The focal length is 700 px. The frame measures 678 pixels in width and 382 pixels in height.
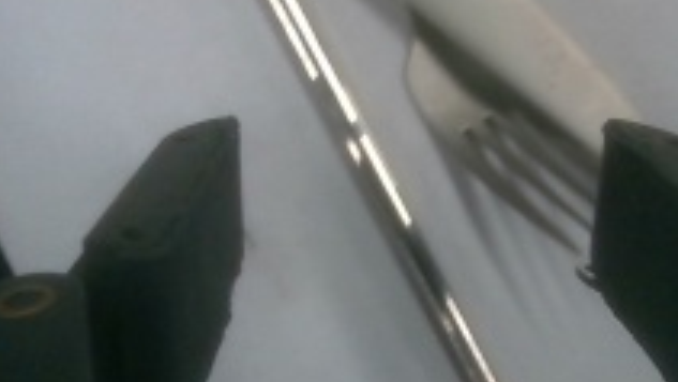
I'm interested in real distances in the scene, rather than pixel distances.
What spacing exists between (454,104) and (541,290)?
1.84 inches

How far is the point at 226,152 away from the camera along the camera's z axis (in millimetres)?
97

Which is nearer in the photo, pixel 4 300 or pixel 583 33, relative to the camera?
pixel 4 300

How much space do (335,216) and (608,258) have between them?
0.07 metres

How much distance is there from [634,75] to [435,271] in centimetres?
6.9

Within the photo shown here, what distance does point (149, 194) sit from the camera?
0.275 feet

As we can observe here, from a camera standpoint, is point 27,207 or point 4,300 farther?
point 27,207

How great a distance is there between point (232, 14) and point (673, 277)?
117mm

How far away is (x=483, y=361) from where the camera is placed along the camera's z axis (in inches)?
6.22

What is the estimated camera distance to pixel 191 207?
0.265 feet

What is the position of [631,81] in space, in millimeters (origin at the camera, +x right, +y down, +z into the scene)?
(72, -27, 168)

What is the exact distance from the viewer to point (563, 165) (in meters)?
0.16

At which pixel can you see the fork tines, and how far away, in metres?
(518, 158), 0.160 metres

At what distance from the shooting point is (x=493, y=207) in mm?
162

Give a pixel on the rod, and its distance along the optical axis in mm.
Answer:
(351, 133), 162 mm

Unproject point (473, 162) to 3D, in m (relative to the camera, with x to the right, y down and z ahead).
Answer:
(0.031, -0.007, 0.161)

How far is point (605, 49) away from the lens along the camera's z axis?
16.8cm

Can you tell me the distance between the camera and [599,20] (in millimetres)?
169
